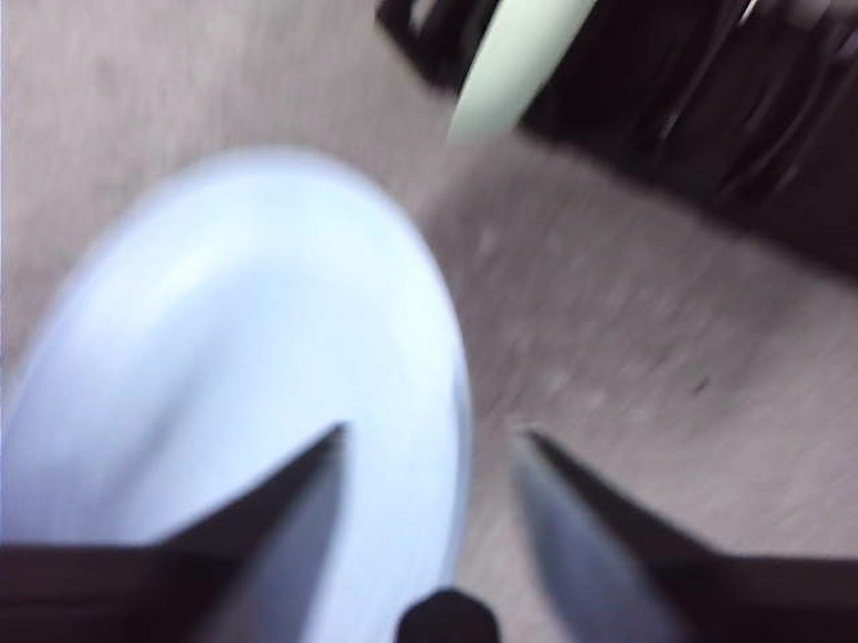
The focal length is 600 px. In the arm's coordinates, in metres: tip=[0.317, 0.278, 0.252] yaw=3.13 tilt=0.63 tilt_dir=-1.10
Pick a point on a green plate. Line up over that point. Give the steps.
Green plate: pixel (516, 60)
Going straight down, the gripper lands at: (564, 430)
Gap right in the image ≈ 0.004 m
Gap up in the image ≈ 0.137 m
Image right, in the arm's axes = (cos(yaw), sin(yaw)) = (cos(3.13), sin(3.13)) = (-1.000, 0.012)
Image up, in the arm's axes = (-sin(yaw), cos(yaw)) = (-0.012, -1.000)
Move = gap right · image right + gap up · image up = 0.004 · (-1.000, 0.012) + 0.137 · (-0.012, -1.000) = (-0.006, -0.137) m
New position = tip + move = (0.317, 0.278) + (-0.006, -0.137) = (0.311, 0.141) m
Distance to move = √((-0.006)² + (-0.137)²) = 0.137 m
Lined up to begin with (within 0.02 m)? 0.137 ≥ 0.02, so no
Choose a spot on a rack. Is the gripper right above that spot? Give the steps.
Rack: pixel (751, 121)
Going straight down, the gripper lands at: (564, 430)
Gap right in the image ≈ 0.103 m
Gap up in the image ≈ 0.160 m
Image right, in the arm's axes = (cos(yaw), sin(yaw)) = (cos(3.13), sin(3.13)) = (-1.000, 0.012)
Image up, in the arm's axes = (-sin(yaw), cos(yaw)) = (-0.012, -1.000)
Move = gap right · image right + gap up · image up = 0.103 · (-1.000, 0.012) + 0.160 · (-0.012, -1.000) = (-0.105, -0.159) m
New position = tip + move = (0.317, 0.278) + (-0.105, -0.159) = (0.212, 0.119) m
Distance to move = √((-0.105)² + (-0.159)²) = 0.191 m
Lined up (within 0.02 m)? 0.191 ≥ 0.02, so no
